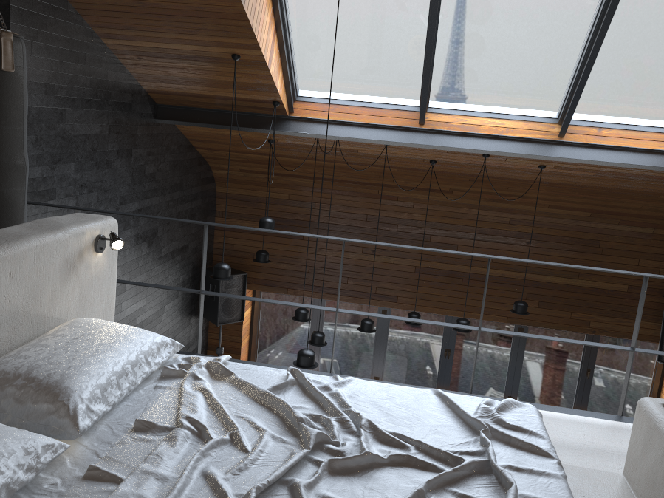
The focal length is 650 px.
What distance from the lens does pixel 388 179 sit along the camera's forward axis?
8159 millimetres

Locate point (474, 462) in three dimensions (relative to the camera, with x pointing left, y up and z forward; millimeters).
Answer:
(-438, -655, 2026)

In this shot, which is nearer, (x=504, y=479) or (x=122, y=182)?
(x=504, y=479)

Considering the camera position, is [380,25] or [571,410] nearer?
[571,410]

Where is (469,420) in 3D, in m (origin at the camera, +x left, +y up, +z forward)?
(-0.49, -0.61, 2.35)

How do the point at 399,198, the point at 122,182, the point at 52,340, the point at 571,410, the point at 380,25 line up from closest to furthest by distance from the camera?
1. the point at 52,340
2. the point at 571,410
3. the point at 380,25
4. the point at 122,182
5. the point at 399,198

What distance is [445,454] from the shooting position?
6.83 ft

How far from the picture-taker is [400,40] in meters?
5.79

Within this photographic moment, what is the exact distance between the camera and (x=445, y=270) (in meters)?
8.78

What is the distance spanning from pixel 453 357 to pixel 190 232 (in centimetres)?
414

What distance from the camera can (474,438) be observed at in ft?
7.34

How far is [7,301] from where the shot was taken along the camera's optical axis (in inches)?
91.4

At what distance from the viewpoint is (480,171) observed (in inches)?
271

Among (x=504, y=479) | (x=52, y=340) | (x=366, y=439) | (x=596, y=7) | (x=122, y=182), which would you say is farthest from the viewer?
(x=122, y=182)

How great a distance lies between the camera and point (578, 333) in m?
9.15

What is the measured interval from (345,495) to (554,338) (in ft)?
8.97

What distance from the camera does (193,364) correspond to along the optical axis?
256 centimetres

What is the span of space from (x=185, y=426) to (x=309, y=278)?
7015 millimetres

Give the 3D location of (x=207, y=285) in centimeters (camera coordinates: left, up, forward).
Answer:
(166, -49, 874)

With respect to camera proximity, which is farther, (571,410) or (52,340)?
(571,410)

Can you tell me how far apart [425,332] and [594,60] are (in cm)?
498

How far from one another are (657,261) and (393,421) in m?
7.23

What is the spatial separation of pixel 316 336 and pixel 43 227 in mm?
4510
